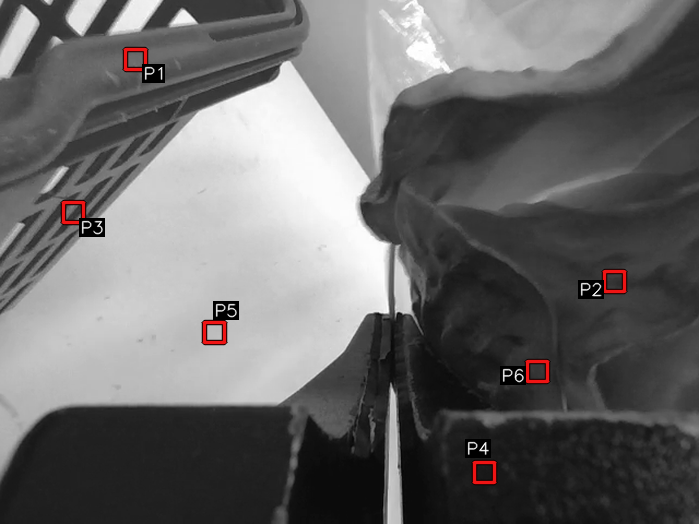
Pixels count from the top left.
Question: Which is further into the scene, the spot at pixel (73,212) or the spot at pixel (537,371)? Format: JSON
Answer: {"result": "spot at pixel (73,212)"}

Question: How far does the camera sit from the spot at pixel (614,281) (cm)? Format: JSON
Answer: {"result_cm": 8.1}

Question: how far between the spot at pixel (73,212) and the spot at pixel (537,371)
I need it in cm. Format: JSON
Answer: {"result_cm": 17.9}

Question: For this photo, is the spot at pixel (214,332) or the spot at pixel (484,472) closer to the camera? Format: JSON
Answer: {"result": "spot at pixel (484,472)"}

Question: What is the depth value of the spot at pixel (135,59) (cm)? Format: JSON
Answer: {"result_cm": 10.2}

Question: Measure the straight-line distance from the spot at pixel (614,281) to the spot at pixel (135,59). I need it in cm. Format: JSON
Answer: {"result_cm": 10.5}

